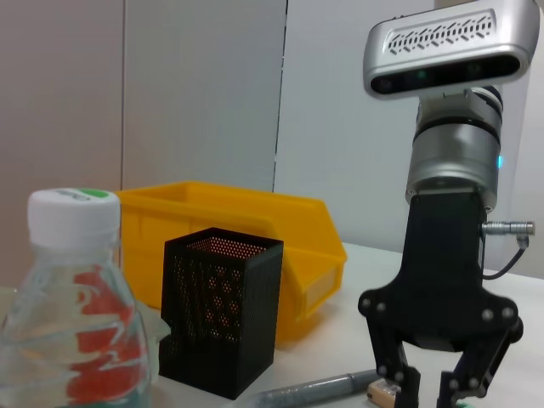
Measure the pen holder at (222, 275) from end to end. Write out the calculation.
Actual size: about 13.2 cm
Edges: (211, 392), (225, 230)
Apparent size = sqrt((225 - 211)^2 + (392 - 230)^2) = 163 px
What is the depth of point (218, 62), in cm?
74.9
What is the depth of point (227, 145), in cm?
79.9
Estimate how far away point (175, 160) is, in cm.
68.9
